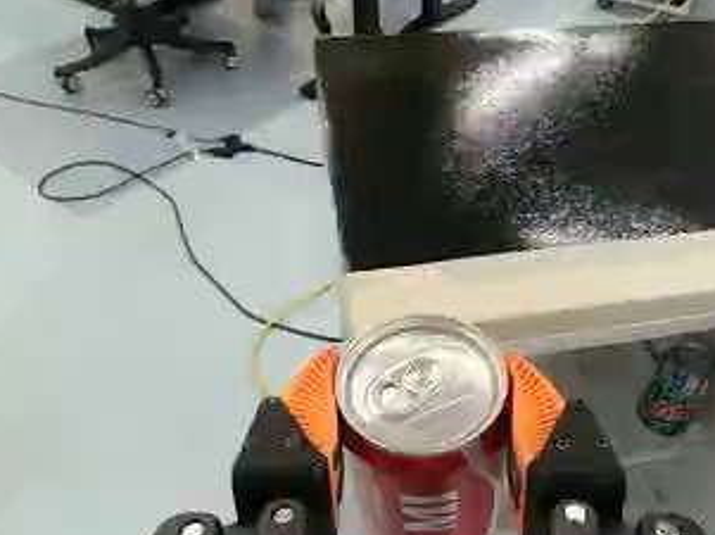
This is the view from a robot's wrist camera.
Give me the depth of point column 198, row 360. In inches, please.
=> 50.7 inches.
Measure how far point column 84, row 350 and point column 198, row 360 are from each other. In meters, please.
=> 0.256 meters.
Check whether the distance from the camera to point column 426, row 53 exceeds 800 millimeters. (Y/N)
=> N.
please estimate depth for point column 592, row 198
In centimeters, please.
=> 37.5 centimeters.
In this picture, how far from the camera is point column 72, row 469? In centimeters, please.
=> 111.4 centimeters.
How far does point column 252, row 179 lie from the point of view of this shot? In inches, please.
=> 70.8 inches.
